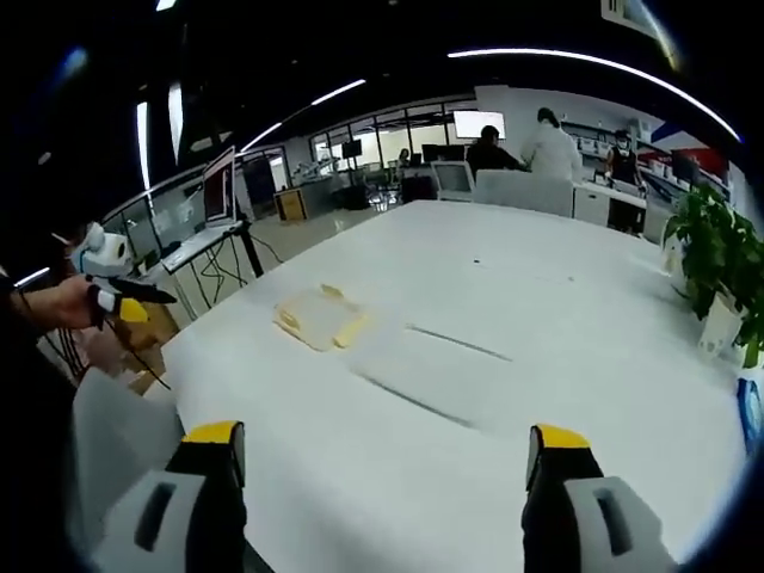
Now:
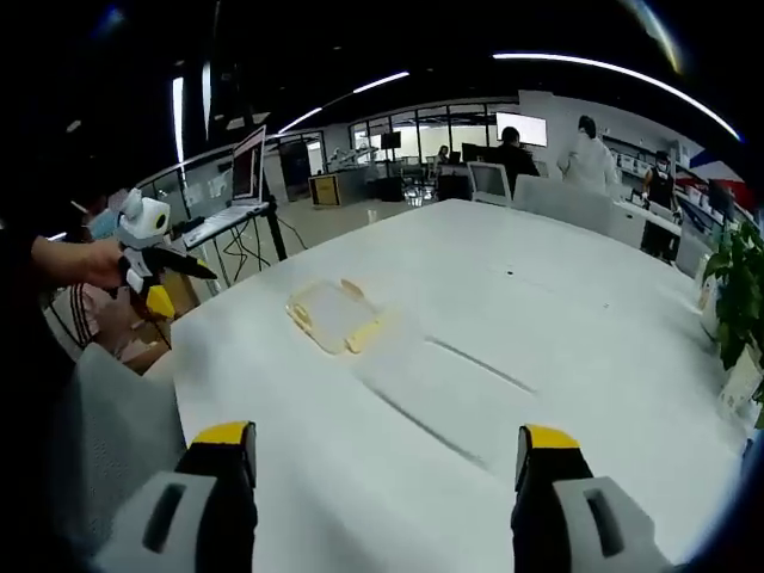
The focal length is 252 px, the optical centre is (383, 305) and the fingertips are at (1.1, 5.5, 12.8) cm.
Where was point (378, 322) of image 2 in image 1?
[361, 318]
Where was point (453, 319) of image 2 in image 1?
[429, 308]
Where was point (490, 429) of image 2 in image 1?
[476, 395]
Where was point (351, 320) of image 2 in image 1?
[336, 320]
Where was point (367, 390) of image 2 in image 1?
[358, 379]
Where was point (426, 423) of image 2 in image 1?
[418, 398]
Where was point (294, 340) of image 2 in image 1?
[283, 345]
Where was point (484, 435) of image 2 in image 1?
[470, 400]
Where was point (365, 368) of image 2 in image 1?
[355, 359]
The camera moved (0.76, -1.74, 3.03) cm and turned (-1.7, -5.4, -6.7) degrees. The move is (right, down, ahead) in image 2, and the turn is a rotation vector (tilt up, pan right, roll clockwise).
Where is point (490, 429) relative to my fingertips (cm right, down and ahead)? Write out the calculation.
In image 1: (476, 395)
Lens distortion: too large to triangulate
Estimated depth ≈ 21.1 cm
Right of the camera ≈ 10.6 cm
Down from the camera ≈ 12.2 cm
From the fingertips = (right, down, depth) - fingertips = (10.6, 12.2, 21.1) - (1.1, 5.5, 12.8) = (9.5, 6.7, 8.3) cm
Would closing now pinch that exact spot? no
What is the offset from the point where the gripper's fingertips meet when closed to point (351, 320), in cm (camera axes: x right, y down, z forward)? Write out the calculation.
In image 1: (336, 320)
Lens distortion: small
With the camera's turn undone = (336, 320) rotated by (1.7, 5.4, 6.7) degrees = (359, 308)
Shift in y = 308 - 320 = -12 px
Pixels from centre = 308 - 305 = 3 px
Depth = (focal length × move down - pixels from centre × move ahead) / shift = (252 × (-1.74) - 3 × 3.03) / (-12) = (-438.48 - 9.09) / (-12) = -447.57 / (-12) = 37.3 cm
Right of the camera = (x - centre x) × depth / focal length = (351 - 383) × 37.3 / 252 = -4.7 cm
Down from the camera = (y - centre y) × depth / focal length = (320 - 305) × 37.3 / 252 = 2.2 cm
From the fingertips = (right, down, depth) - fingertips = (-4.7, 2.2, 37.3) - (1.1, 5.5, 12.8) = (-5.8, -3.3, 24.5) cm
Would closing now pinch that exact spot? no
